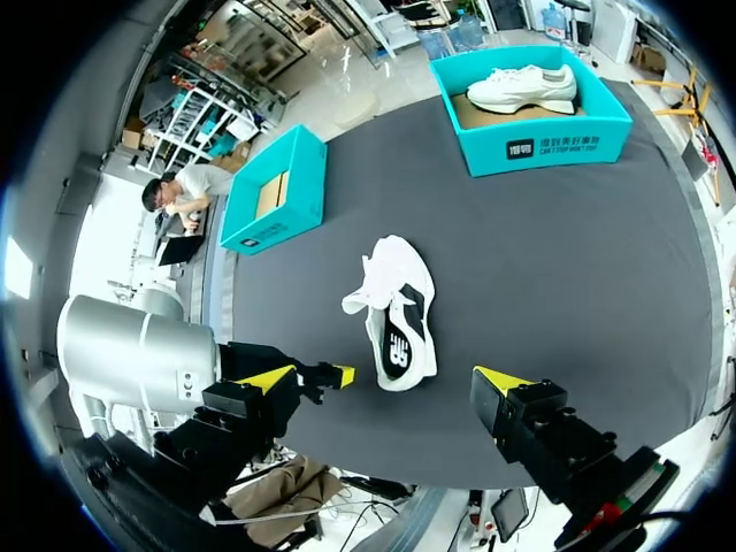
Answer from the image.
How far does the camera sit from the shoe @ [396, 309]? Close to 39.2 centimeters.
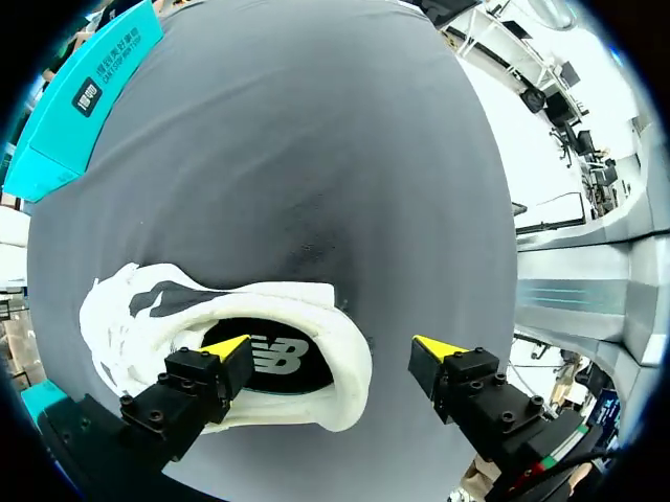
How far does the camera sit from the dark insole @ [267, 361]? Close to 14.4 centimeters.
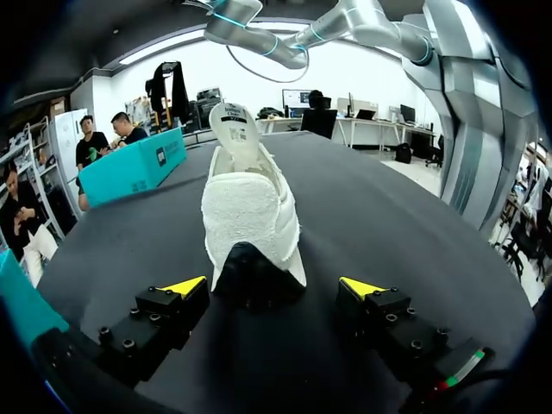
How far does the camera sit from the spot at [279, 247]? Close to 12.4 centimeters.
